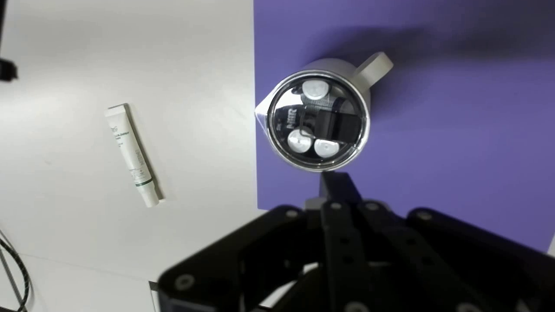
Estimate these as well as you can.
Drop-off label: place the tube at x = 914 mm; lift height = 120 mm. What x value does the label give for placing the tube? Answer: 914 mm
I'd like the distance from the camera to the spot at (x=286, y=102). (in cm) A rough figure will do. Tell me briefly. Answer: 26 centimetres.
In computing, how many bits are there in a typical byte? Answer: Eight bits
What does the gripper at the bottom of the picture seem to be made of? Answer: Black plastic or metal
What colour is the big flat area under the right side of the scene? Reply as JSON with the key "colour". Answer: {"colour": "purple"}
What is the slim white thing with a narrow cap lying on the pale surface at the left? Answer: It looks like a small squeeze tube, like those used for cream or ointment.
